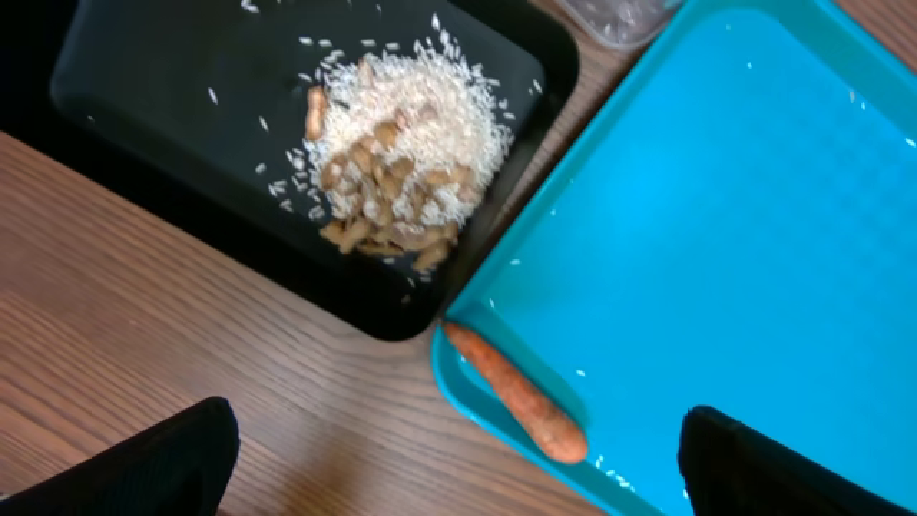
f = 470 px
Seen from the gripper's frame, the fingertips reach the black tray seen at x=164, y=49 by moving 16.7 centimetres to the left, 6.4 centimetres up and 21.5 centimetres forward.
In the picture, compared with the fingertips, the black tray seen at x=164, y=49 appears higher.
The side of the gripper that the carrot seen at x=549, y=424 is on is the right.
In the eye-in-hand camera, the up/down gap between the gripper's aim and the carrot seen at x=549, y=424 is 13.9 centimetres down.
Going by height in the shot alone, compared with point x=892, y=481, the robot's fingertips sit higher.
